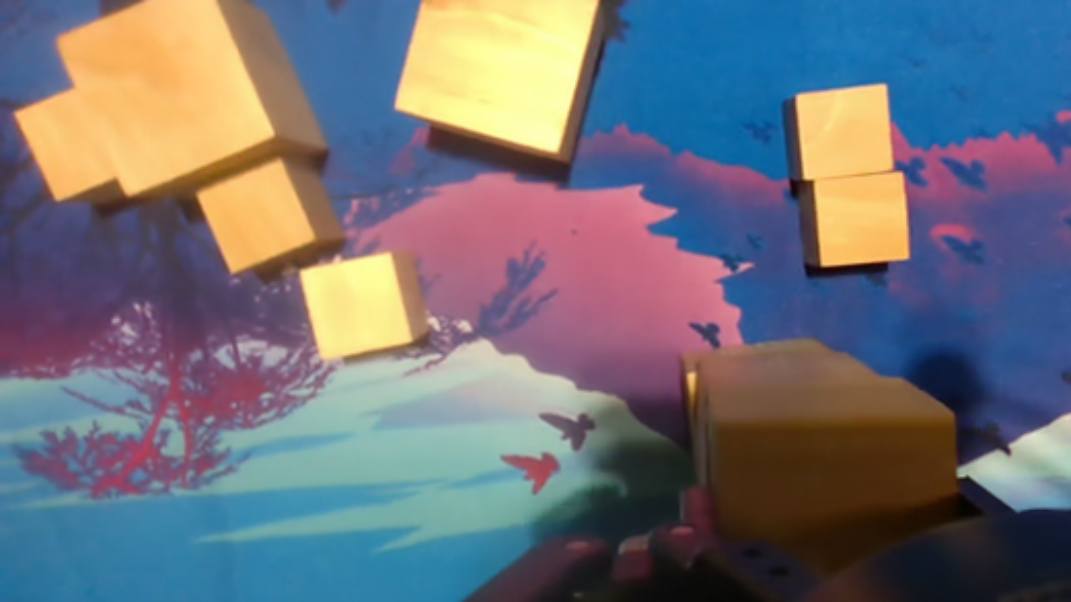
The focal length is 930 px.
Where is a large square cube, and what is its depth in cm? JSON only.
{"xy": [186, 64], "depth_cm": 27.3}
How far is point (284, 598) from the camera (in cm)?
33.5
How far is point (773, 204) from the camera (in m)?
0.335
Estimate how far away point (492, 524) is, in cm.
33.7
